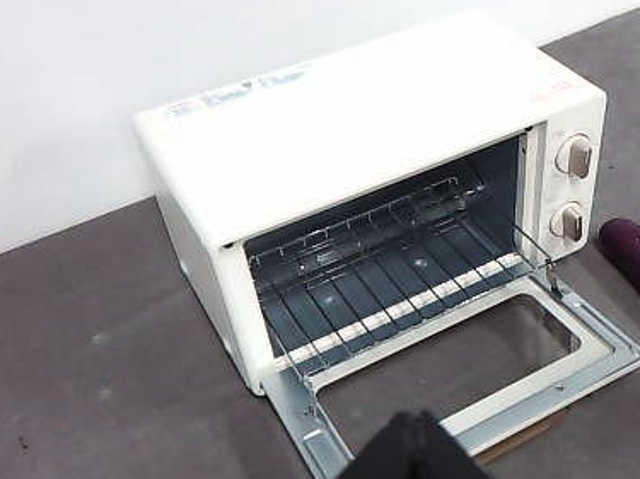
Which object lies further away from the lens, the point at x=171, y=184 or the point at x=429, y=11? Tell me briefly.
The point at x=429, y=11 is more distant.
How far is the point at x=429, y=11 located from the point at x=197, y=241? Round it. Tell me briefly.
It's about 0.55 metres.
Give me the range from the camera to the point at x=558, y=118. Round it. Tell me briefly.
Roughly 0.63 metres.
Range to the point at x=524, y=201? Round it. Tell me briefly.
That's 0.68 metres.
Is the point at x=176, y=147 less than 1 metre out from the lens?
Yes.
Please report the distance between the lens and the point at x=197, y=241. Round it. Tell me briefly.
Roughly 0.60 metres from the viewpoint.
